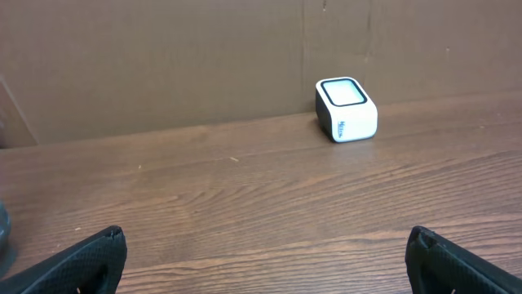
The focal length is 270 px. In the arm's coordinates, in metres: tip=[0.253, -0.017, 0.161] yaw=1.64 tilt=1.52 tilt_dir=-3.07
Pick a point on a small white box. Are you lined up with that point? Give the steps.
Small white box: at (345, 106)
Going straight down, the gripper lands: below the image
Error right in the image ≈ 0.149 m
Error up in the image ≈ 0.398 m
Image right, in the arm's axes = (cos(yaw), sin(yaw)) = (cos(1.64), sin(1.64)) = (-0.069, 0.998)
Image up, in the arm's axes = (-sin(yaw), cos(yaw)) = (-0.998, -0.069)
Move = error right × image right + error up × image up = 0.149 × (-0.069, 0.998) + 0.398 × (-0.998, -0.069) = (-0.407, 0.121) m
Target = tip + move = (0.253, -0.017) + (-0.407, 0.121) = (-0.154, 0.104) m
Length of the move = √((-0.407)² + 0.121²) = 0.425 m
Lined up (within 0.02 m)? 0.425 ≥ 0.02, so no
